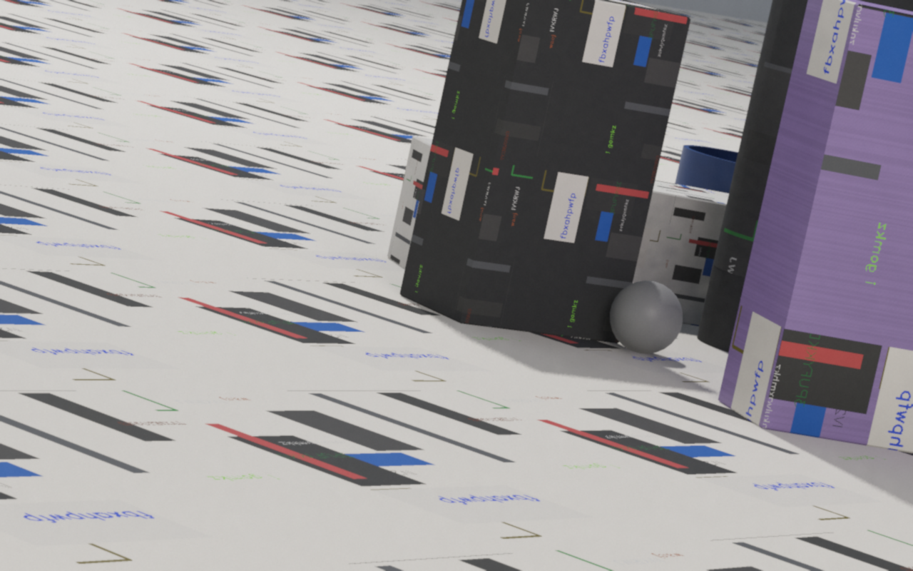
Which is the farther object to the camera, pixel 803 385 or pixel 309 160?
pixel 309 160

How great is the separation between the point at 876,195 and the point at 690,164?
40.7 centimetres

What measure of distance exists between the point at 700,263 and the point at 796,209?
301 millimetres

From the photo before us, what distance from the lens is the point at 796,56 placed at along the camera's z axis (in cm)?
155.7

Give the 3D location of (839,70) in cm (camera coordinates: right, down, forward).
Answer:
(17.0, -9.6, 150.8)

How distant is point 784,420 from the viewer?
1.527 m

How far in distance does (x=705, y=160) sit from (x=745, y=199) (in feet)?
0.522

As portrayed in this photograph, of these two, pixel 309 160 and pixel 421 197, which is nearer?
pixel 421 197

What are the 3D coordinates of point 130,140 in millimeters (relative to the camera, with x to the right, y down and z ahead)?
(-206, -92, 2147)

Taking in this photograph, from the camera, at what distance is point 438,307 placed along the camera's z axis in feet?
5.483

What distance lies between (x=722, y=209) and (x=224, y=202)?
0.296 metres

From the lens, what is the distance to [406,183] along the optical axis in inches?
72.08

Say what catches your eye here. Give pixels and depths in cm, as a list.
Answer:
- ball [646,317]: 166.4 cm

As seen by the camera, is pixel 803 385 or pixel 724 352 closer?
pixel 803 385

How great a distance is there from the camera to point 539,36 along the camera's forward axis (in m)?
1.638

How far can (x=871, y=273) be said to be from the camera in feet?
5.004

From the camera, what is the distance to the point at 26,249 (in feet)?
5.219

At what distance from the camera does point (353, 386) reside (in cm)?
140.5
